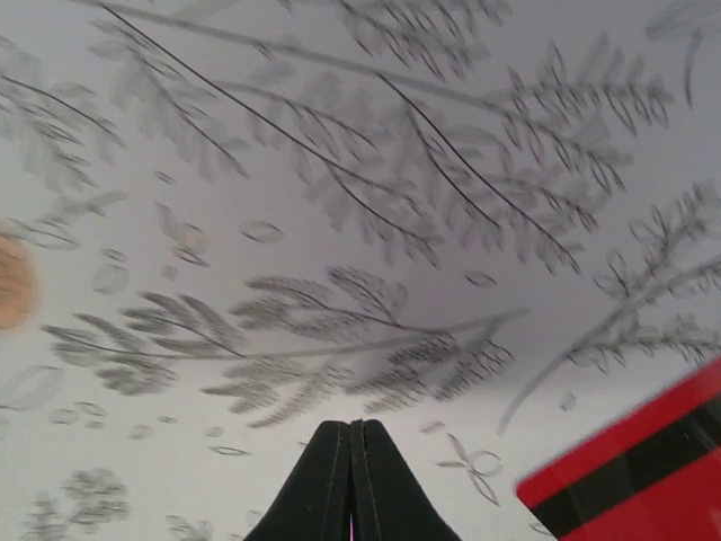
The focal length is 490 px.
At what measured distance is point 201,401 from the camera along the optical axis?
11.6cm

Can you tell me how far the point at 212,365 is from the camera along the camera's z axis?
11.3 cm

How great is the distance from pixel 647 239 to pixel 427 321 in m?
0.046

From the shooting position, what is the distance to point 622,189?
0.304 feet

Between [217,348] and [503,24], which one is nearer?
[503,24]

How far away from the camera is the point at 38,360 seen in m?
0.119

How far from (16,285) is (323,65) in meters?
0.090

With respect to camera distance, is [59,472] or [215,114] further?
[59,472]

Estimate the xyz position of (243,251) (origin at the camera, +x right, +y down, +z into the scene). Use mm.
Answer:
(-25, -4, 105)

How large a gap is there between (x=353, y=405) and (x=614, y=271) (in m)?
0.062

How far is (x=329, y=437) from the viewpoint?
0.083m

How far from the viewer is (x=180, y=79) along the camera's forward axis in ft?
0.319

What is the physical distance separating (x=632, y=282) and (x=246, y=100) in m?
0.085

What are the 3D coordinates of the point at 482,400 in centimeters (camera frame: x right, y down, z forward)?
(2.7, 2.9, 10.7)

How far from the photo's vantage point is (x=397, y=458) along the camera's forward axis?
0.243 ft

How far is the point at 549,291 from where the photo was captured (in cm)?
9.9

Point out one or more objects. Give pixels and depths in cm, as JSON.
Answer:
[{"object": "red card", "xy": [703, 452], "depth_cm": 10.4}]
